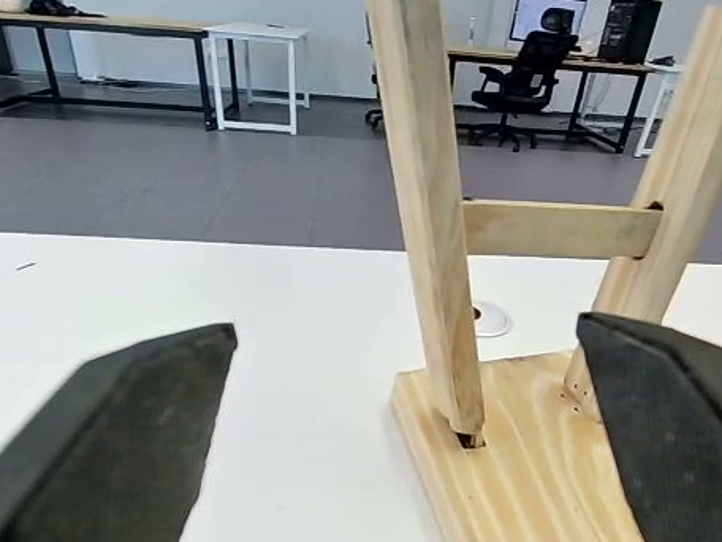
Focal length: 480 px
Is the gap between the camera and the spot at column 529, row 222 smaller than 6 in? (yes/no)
No.
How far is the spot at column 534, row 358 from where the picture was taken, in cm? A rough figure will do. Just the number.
32
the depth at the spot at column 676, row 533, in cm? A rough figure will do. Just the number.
6
